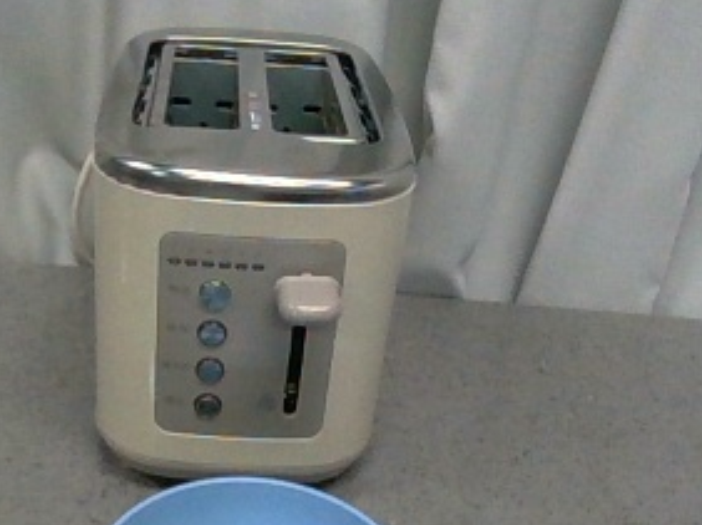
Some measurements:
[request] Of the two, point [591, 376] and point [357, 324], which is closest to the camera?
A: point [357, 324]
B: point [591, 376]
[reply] A
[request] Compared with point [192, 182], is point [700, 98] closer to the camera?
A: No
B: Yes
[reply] A
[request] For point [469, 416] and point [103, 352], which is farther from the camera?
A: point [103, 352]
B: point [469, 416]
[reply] B
